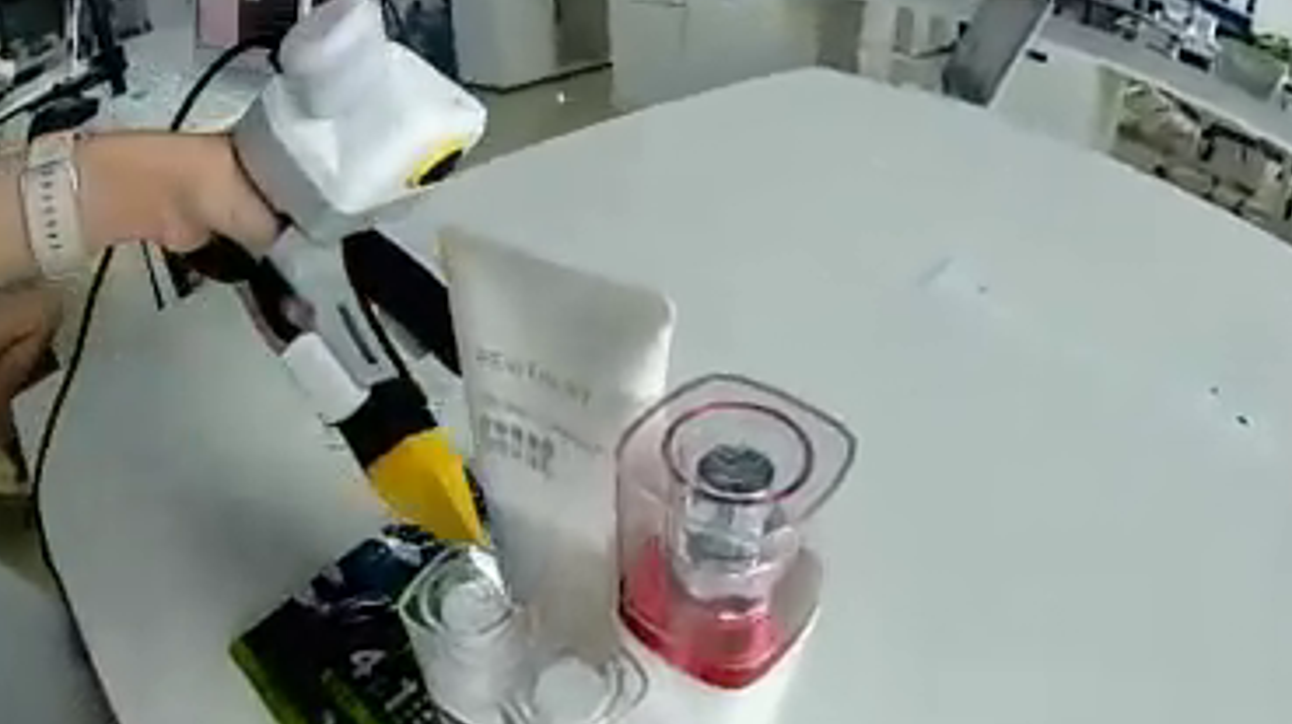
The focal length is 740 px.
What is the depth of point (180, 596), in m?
0.310
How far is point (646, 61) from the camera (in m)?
2.762
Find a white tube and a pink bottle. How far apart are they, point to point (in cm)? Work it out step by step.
White tube: at (568, 351), depth ~ 14.5 cm
Pink bottle: at (730, 470), depth ~ 13.0 cm
Difference in the image plane ~ 3.7 cm
Depth difference = 14.5 - 13.0 = 1.5 cm
Total distance = sqrt(difference in the image plane**2 + depth difference**2) = sqrt(3.7**2 + 1.5**2) = 4.0 cm
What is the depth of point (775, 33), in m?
2.308
